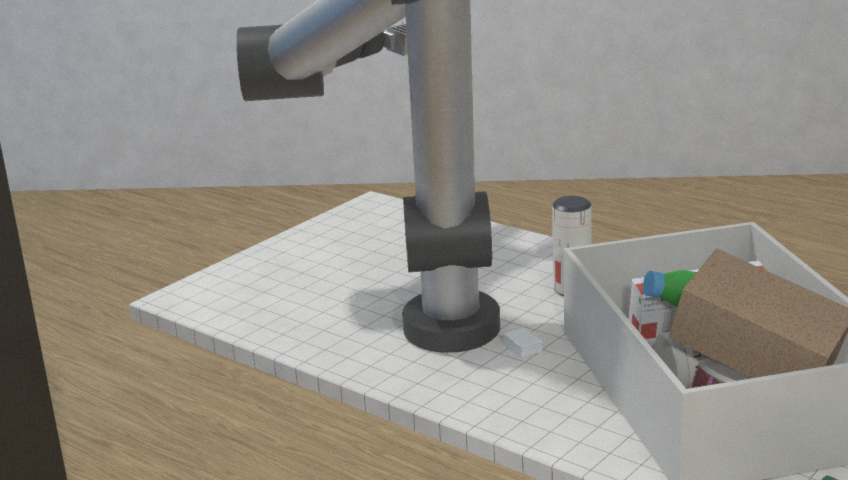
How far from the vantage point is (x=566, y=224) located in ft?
5.539

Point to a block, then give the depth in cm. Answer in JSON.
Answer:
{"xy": [523, 342], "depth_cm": 158.6}

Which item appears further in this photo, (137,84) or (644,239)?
(137,84)

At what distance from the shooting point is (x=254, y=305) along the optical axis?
1.765m

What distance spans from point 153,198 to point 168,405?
1.479 metres

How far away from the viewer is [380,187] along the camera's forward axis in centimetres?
438.0

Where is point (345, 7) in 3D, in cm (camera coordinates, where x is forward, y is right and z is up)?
(148.3, -9.3, 27.6)

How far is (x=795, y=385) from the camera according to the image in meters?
1.271

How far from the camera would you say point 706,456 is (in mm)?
1281

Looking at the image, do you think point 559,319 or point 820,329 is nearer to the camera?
point 820,329

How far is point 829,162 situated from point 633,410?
310.3 cm

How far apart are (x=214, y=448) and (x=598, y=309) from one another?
1611 mm

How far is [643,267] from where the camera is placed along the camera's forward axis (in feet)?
5.300

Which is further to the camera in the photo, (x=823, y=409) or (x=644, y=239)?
(x=644, y=239)

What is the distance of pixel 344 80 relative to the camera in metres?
4.279

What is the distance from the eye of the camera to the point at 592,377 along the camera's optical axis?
5.012ft

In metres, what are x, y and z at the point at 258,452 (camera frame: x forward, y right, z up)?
(2.852, -0.378, -0.485)

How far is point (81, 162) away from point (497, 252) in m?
2.937
